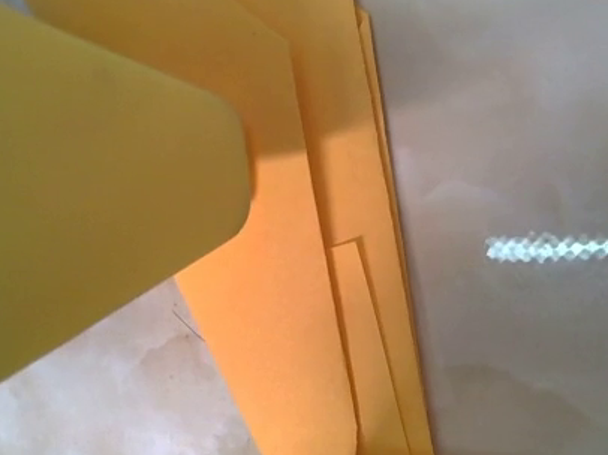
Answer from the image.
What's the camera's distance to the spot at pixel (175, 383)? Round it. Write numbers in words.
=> eleven centimetres
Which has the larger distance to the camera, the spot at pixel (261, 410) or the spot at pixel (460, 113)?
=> the spot at pixel (261, 410)
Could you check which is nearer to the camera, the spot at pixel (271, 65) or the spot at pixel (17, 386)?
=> the spot at pixel (271, 65)
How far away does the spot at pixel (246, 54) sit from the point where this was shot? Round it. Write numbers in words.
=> nine centimetres
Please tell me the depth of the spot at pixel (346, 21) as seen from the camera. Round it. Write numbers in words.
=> nine centimetres
